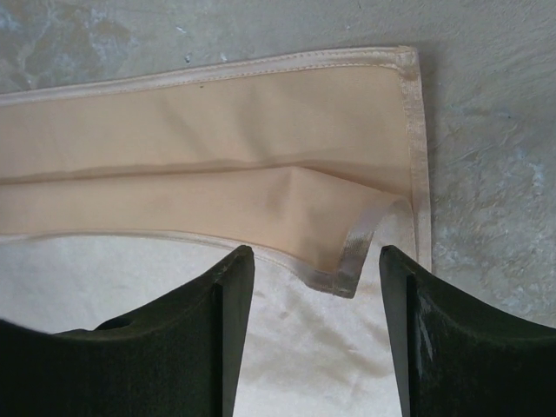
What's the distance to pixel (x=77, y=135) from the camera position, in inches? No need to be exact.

~9 inches

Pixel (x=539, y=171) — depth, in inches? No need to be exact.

~6 inches

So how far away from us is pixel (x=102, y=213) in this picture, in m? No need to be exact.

~0.25 meters

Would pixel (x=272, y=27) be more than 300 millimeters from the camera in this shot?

no

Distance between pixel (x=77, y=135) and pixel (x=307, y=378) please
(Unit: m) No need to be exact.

~0.20 meters

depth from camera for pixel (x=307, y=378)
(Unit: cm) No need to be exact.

~23 centimeters

